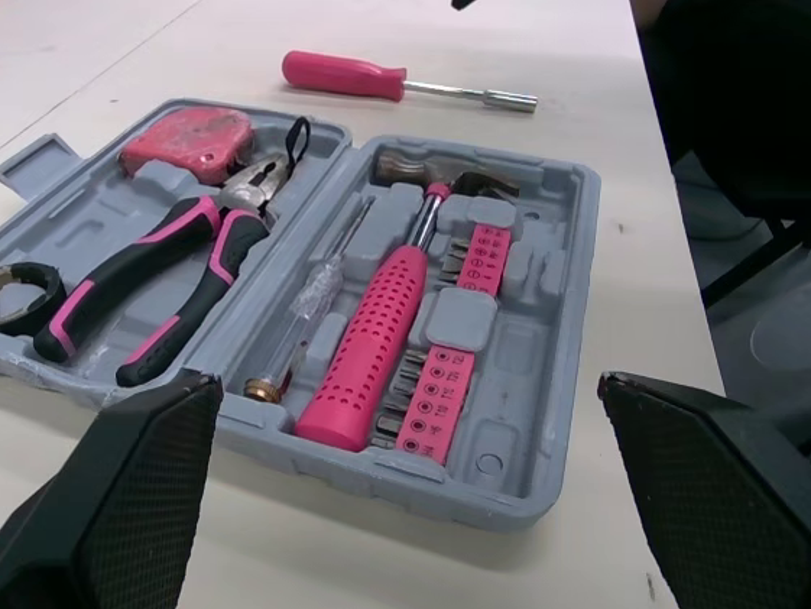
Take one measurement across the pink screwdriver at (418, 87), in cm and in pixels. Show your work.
Actual size ≈ 17.3 cm
Edge pixels: (282, 66), (534, 105)
Size in the image = √((534 − 282)² + (105 − 66)²) = 255 px
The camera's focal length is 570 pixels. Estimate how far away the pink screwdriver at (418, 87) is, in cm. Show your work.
Depth = focal length × actual size ÷ size in the image = 570 × 17.3 ÷ 255 = 38.7 cm
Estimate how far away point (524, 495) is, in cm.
16.2
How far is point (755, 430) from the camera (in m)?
0.07
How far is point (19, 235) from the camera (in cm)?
24.8
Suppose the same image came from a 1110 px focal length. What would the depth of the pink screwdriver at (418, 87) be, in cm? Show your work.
Depth = focal length × actual size ÷ size in the image = 1110 × 17.3 ÷ 255 = 75.3 cm
